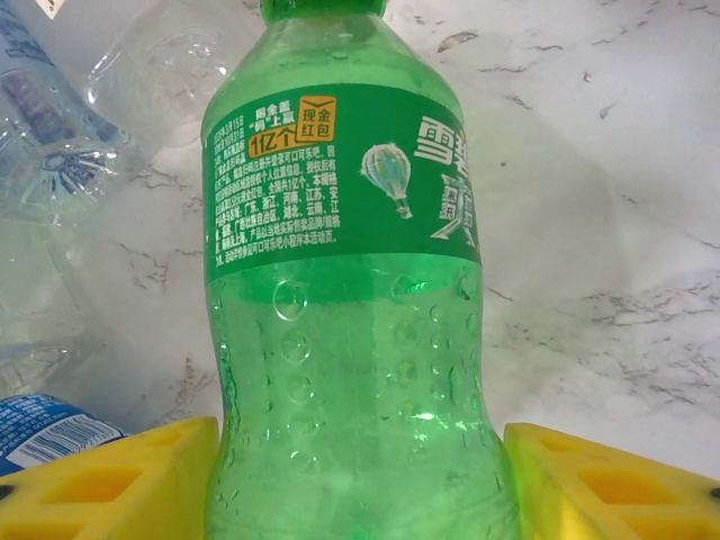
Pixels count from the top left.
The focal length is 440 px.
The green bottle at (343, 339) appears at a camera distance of 74 millimetres.
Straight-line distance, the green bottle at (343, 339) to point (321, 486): 24 millimetres.
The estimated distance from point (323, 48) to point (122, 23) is 88 millimetres.
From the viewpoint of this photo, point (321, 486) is 70 millimetres away.
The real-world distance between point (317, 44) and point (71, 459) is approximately 86 millimetres.
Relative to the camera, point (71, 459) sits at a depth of 72 millimetres.
